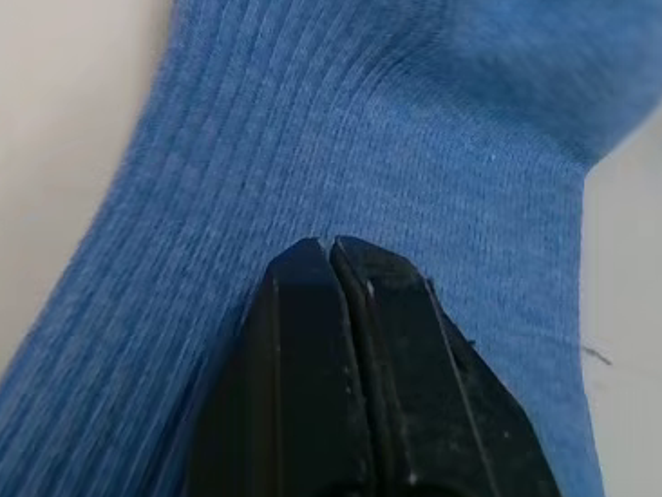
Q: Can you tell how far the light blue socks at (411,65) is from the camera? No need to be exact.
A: 5 inches
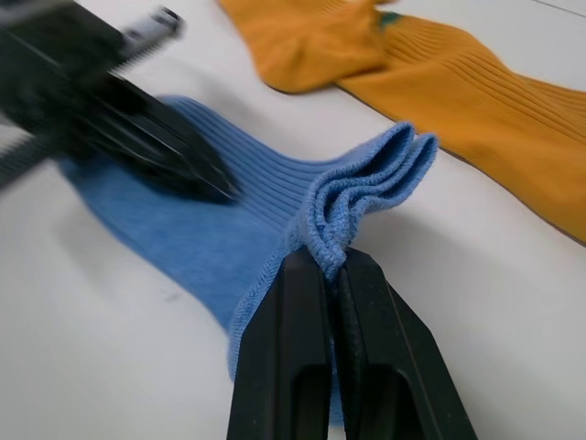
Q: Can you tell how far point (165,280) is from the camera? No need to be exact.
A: 6 inches
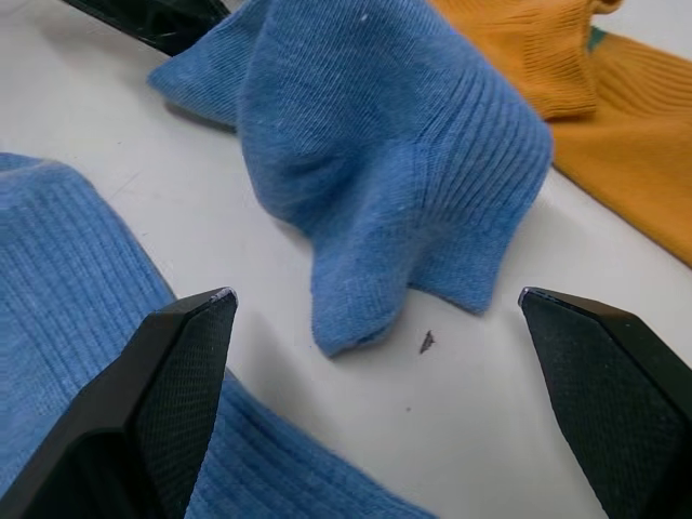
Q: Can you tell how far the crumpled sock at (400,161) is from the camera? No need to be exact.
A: 4 inches
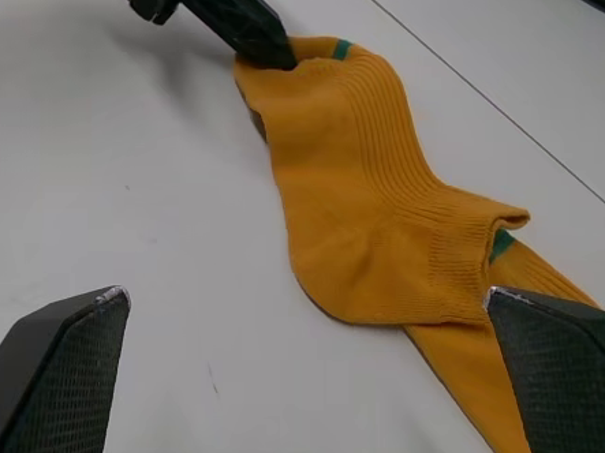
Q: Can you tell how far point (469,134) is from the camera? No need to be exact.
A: 12 inches
